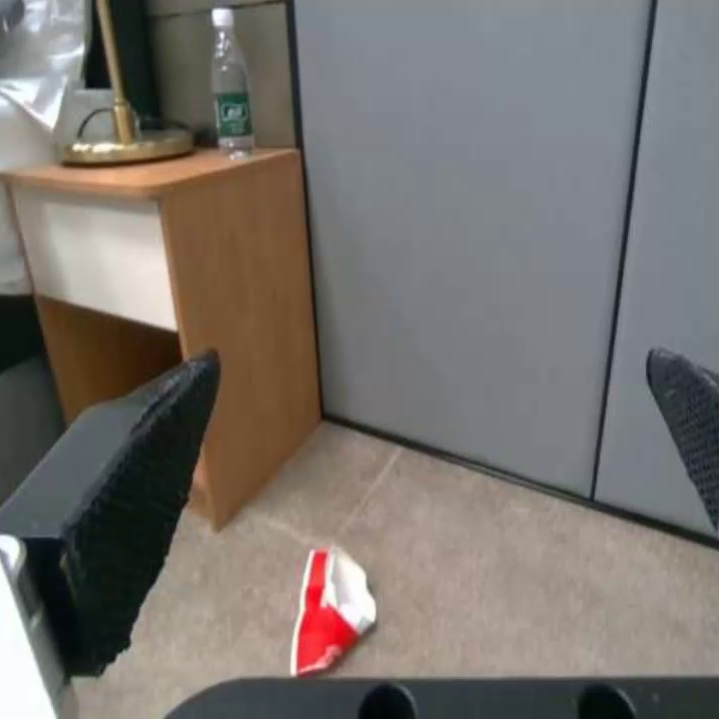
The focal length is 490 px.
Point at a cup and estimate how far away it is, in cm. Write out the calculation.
Pixel: (334, 608)
Opposite edges: (299, 607), (375, 620)
Size in pixels = √((375 − 299)² + (620 − 607)²) = 77 px
True size ≈ 10.9 cm
Distance = focal length × true size / size in pixels = 490 × 10.9 / 77 = 69.4 cm
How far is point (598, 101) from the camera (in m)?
0.614
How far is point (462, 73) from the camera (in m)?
0.680
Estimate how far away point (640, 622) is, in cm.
62.0
